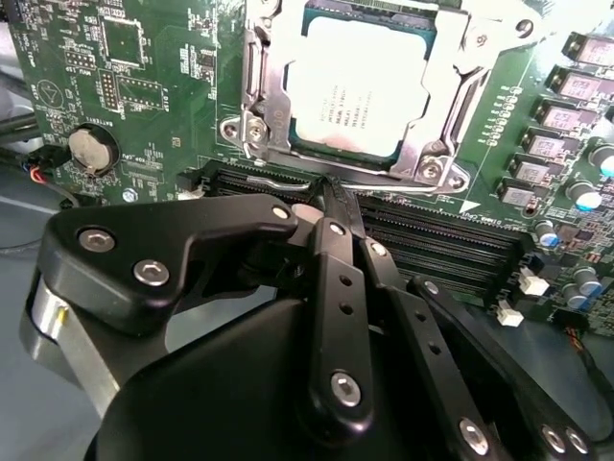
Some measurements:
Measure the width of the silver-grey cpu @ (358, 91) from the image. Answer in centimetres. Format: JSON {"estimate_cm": 5}
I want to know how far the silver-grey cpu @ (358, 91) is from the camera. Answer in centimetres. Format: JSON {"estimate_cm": 13}
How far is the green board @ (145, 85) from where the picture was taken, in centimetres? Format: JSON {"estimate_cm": 16}
